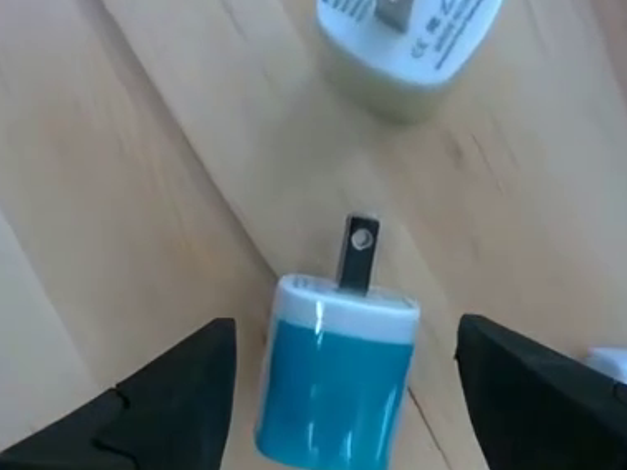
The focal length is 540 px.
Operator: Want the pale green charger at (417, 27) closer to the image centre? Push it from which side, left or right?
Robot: right
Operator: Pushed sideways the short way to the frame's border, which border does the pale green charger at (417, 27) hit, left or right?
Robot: right
